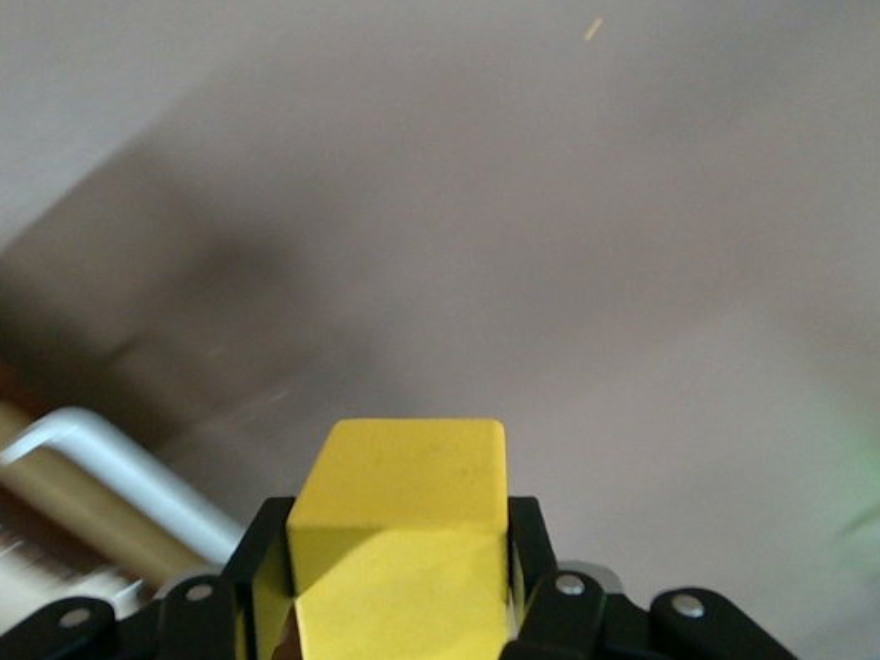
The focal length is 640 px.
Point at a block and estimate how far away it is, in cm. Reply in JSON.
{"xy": [400, 514], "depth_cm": 13.6}
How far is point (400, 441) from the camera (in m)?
0.17
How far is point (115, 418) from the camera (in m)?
0.47
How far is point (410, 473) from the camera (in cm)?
15.3
